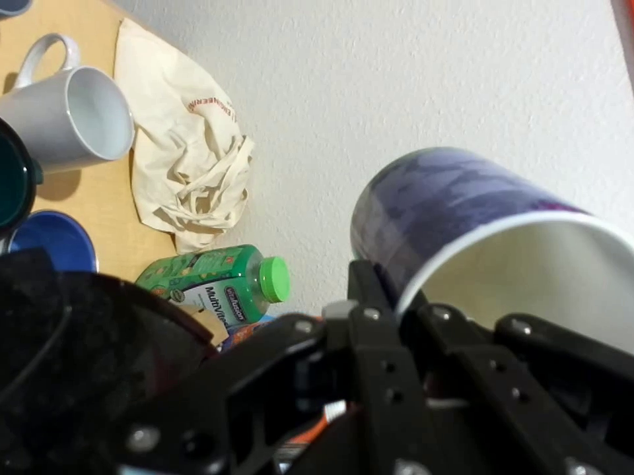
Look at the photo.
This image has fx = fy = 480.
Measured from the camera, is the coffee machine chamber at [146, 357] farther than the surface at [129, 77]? No
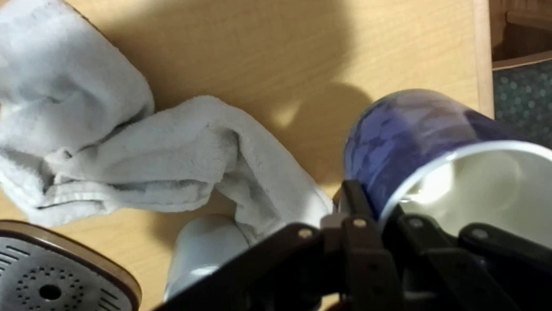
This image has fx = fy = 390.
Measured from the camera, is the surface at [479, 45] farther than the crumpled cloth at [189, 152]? Yes
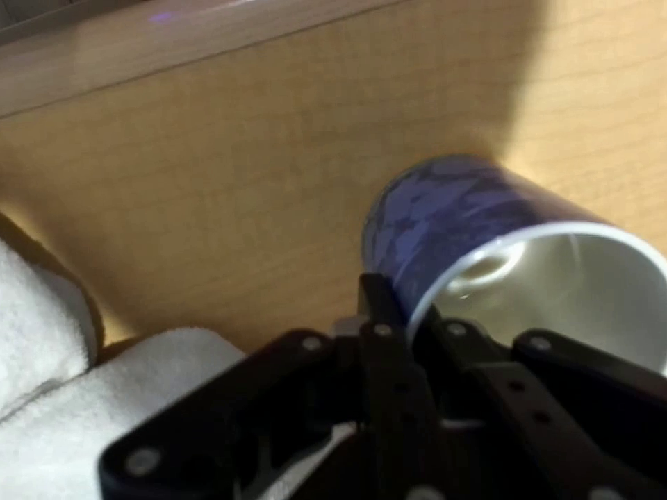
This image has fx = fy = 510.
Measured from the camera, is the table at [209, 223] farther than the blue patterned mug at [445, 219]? Yes
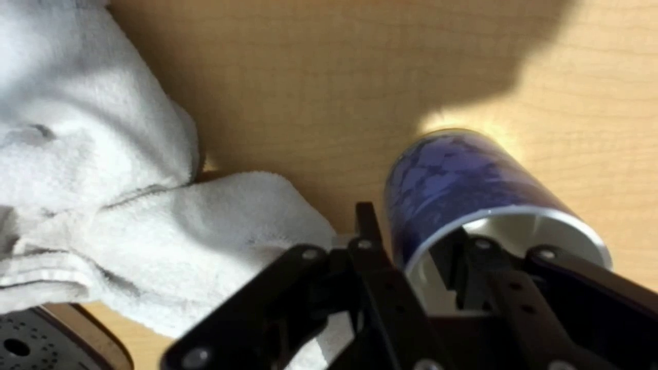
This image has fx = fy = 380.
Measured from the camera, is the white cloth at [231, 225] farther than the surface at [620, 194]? No
